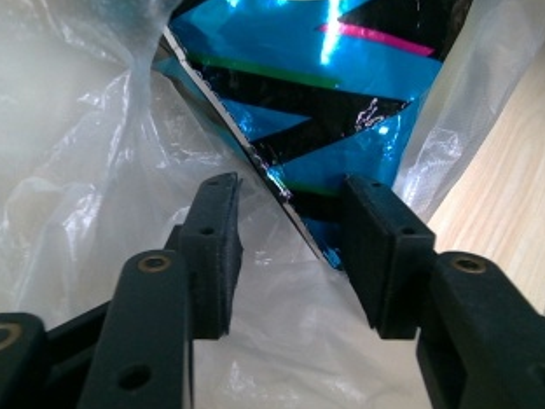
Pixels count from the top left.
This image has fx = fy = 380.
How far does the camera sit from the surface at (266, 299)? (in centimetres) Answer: 13.5 centimetres
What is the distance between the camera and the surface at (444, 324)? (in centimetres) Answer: 7.1 centimetres
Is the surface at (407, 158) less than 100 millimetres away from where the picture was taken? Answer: Nope
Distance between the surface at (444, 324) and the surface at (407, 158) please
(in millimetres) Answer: 116 millimetres
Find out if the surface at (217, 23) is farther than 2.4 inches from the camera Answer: Yep
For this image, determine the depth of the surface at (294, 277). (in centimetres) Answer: 14.1 centimetres
